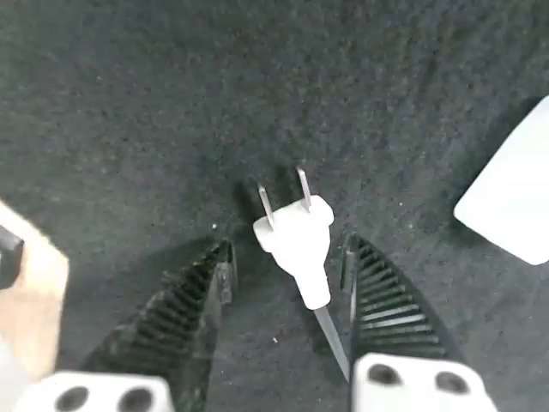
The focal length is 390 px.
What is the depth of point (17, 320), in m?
0.12
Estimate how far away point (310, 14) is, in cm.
9.9
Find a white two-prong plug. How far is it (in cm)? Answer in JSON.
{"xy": [292, 232], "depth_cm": 11.5}
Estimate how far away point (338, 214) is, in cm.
12.8
